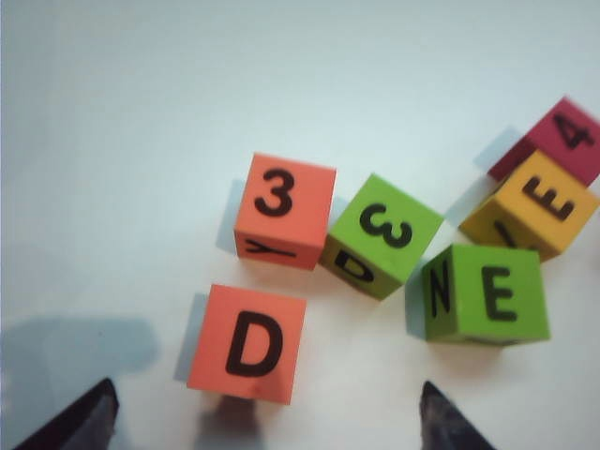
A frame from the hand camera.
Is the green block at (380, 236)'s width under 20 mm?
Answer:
No.
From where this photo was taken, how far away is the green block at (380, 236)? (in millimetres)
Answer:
Approximately 238 mm.
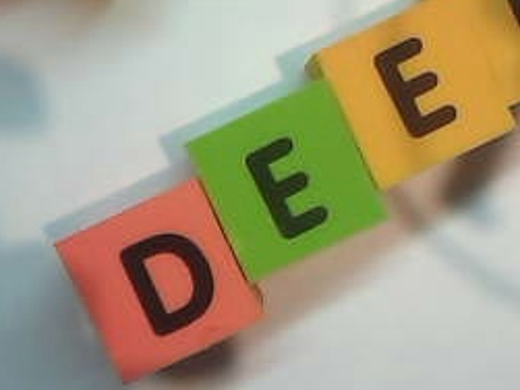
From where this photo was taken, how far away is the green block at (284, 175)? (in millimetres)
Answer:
Approximately 302 mm.
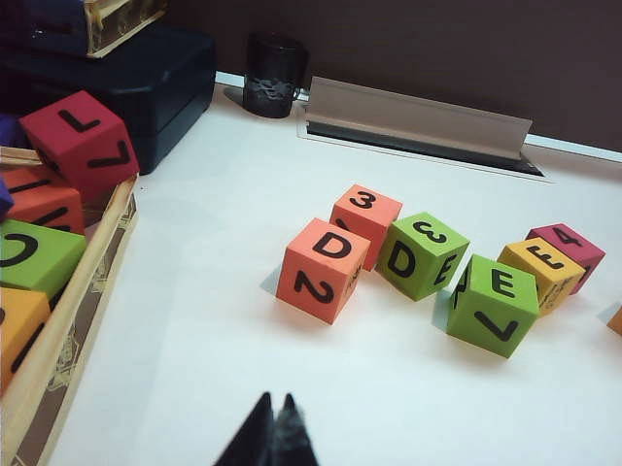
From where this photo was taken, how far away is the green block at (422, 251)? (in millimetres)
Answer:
Approximately 358 mm.
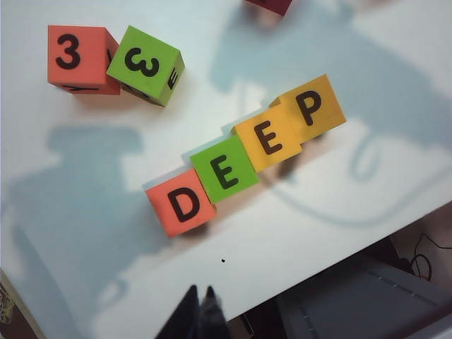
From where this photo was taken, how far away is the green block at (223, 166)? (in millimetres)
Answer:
Approximately 302 mm.
